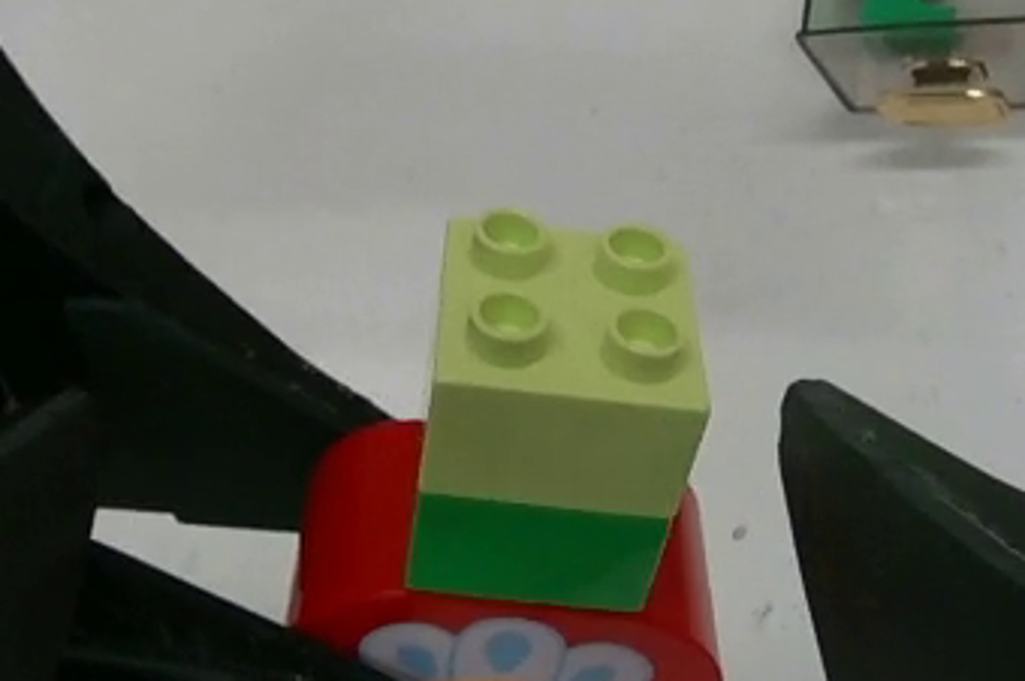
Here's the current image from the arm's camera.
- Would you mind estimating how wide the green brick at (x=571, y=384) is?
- 0.031m
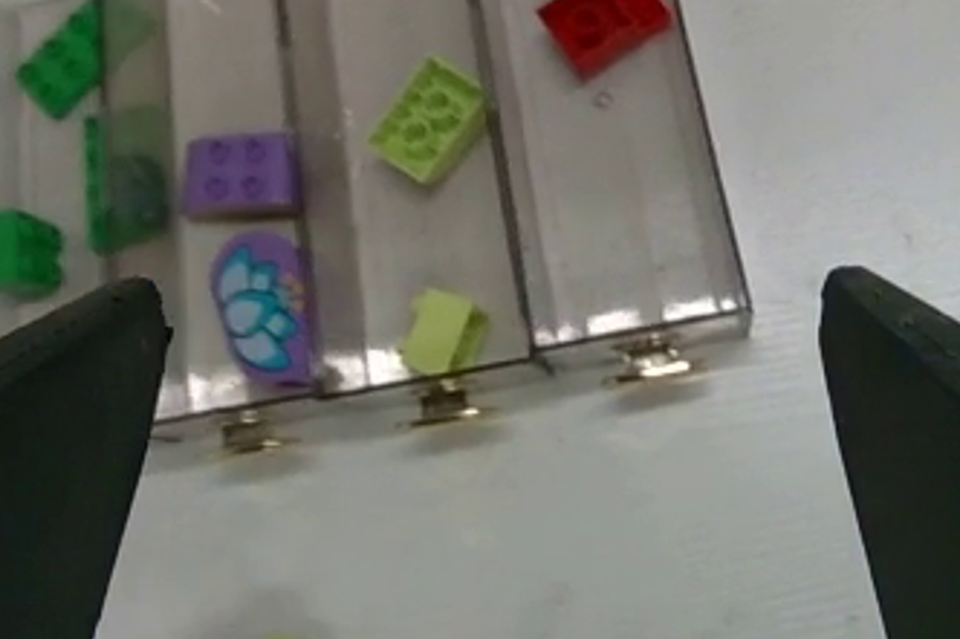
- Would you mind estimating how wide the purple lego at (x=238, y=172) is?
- 0.035m
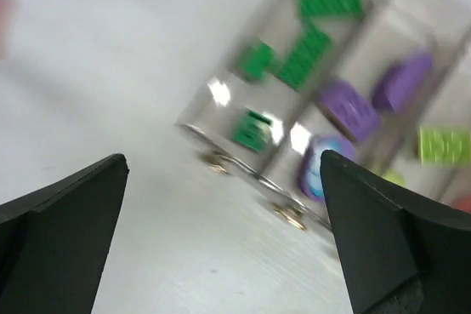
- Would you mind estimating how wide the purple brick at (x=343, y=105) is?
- 0.035m
